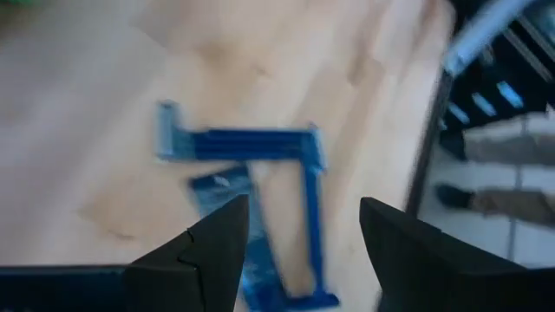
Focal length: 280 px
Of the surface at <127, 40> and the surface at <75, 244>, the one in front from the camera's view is the surface at <75, 244>.
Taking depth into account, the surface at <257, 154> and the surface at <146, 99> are 3.5 inches apart.
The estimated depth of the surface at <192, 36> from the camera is 8.9 inches.
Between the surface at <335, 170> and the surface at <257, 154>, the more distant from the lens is the surface at <335, 170>.
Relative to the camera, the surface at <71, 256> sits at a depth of 6.3 inches.
